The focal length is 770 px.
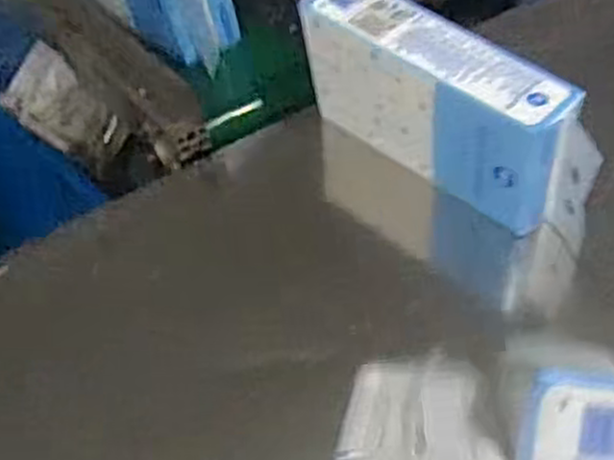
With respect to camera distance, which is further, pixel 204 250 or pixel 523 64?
pixel 204 250

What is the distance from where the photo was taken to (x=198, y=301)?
899 mm

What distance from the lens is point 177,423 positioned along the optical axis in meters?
0.851

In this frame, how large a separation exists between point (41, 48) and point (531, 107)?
2.551 ft

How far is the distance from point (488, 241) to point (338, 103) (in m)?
0.241

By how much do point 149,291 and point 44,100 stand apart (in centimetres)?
48.3

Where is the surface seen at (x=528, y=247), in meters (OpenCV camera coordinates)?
(0.257, 0.020, 0.868)

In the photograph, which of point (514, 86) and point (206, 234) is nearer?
point (514, 86)

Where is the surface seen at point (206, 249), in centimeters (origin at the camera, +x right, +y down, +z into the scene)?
(-10.7, 2.3, 93.0)

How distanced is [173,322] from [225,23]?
40.9cm

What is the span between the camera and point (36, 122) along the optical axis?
126.2cm

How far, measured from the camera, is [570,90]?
29.73 inches

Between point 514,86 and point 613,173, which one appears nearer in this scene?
point 514,86

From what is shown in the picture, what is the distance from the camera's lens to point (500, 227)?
87.1cm

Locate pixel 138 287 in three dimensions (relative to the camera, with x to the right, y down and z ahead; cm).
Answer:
(-17.2, 6.4, 89.6)

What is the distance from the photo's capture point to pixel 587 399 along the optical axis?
0.348m

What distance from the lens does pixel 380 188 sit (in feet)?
3.300

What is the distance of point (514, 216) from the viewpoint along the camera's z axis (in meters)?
0.828

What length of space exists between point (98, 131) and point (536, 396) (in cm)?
106.8

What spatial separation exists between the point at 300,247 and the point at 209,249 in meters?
0.102

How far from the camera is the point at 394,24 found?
2.769 feet
